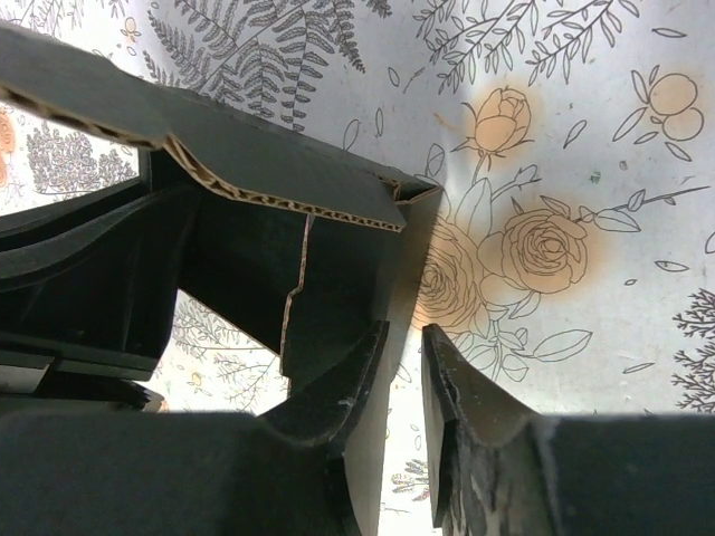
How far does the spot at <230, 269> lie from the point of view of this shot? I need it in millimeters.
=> 225 millimeters
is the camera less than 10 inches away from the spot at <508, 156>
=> yes
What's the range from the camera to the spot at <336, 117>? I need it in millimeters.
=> 174 millimeters
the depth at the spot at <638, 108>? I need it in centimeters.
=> 11.4 centimeters
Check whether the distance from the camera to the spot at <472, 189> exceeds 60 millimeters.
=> yes
